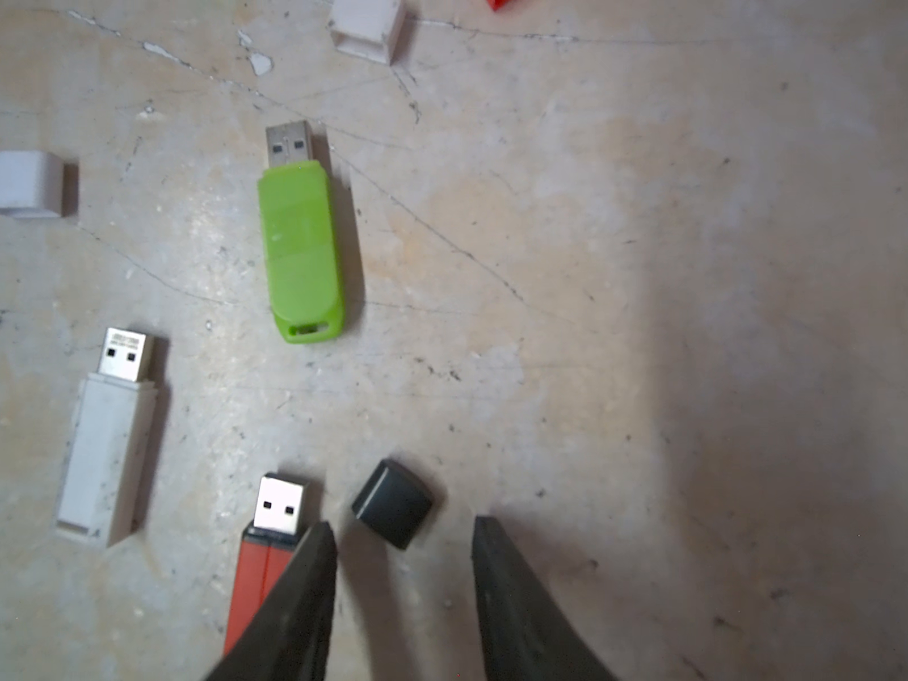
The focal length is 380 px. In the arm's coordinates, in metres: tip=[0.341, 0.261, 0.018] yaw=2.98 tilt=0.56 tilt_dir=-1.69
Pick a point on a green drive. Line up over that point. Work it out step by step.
Green drive: pixel (302, 248)
Where the gripper would land: (402, 547)
Offset right in the image ≈ -0.027 m
Offset up in the image ≈ 0.072 m
Image right, in the arm's axes = (cos(yaw), sin(yaw)) = (cos(2.98), sin(2.98)) = (-0.987, 0.161)
Image up, in the arm's axes = (-sin(yaw), cos(yaw)) = (-0.161, -0.987)
Move = offset right × image right + offset up × image up = -0.027 × (-0.987, 0.161) + 0.072 × (-0.161, -0.987) = (0.015, -0.075) m
Goal = tip + move = (0.341, 0.261) + (0.015, -0.075) = (0.356, 0.186) m
Distance to move = √(0.015² + (-0.075)²) = 0.076 m
Lined up before the move (within 0.02 m)? 0.076 ≥ 0.02, so no
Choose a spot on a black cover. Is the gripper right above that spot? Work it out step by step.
Black cover: pixel (393, 511)
Where the gripper would land: (402, 547)
Offset right in the image ≈ -0.002 m
Offset up in the image ≈ 0.009 m
Image right, in the arm's axes = (cos(yaw), sin(yaw)) = (cos(2.98), sin(2.98)) = (-0.987, 0.161)
Image up, in the arm's axes = (-sin(yaw), cos(yaw)) = (-0.161, -0.987)
Move = offset right × image right + offset up × image up = -0.002 × (-0.987, 0.161) + 0.009 × (-0.161, -0.987) = (0.001, -0.009) m
Goal = tip + move = (0.341, 0.261) + (0.001, -0.009) = (0.342, 0.252) m
Distance to move = √(0.001² + (-0.009)²) = 0.009 m
Lined up (within 0.02 m)? 0.009 < 0.02, so yes
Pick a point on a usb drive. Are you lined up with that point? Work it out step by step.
Usb drive: pixel (261, 566)
Where the gripper would land: (402, 547)
Offset right in the image ≈ -0.037 m
Offset up in the image ≈ -0.005 m
Image right, in the arm's axes = (cos(yaw), sin(yaw)) = (cos(2.98), sin(2.98)) = (-0.987, 0.161)
Image up, in the arm's axes = (-sin(yaw), cos(yaw)) = (-0.161, -0.987)
Move = offset right × image right + offset up × image up = -0.037 × (-0.987, 0.161) + (-0.005) × (-0.161, -0.987) = (0.037, -0.001) m
Goal = tip + move = (0.341, 0.261) + (0.037, -0.001) = (0.378, 0.260) m
Distance to move = √(0.037² + (-0.001)²) = 0.037 m
Lined up (within 0.02 m)? 0.037 ≥ 0.02, so no
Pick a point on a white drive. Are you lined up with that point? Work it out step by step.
White drive: pixel (107, 453)
Where the gripper would land: (402, 547)
Offset right in the image ≈ -0.079 m
Offset up in the image ≈ 0.021 m
Image right, in the arm's axes = (cos(yaw), sin(yaw)) = (cos(2.98), sin(2.98)) = (-0.987, 0.161)
Image up, in the arm's axes = (-sin(yaw), cos(yaw)) = (-0.161, -0.987)
Move = offset right × image right + offset up × image up = -0.079 × (-0.987, 0.161) + 0.021 × (-0.161, -0.987) = (0.075, -0.033) m
Goal = tip + move = (0.341, 0.261) + (0.075, -0.033) = (0.416, 0.228) m
Distance to move = √(0.075² + (-0.033)²) = 0.082 m
Lined up (within 0.02 m)? 0.082 ≥ 0.02, so no
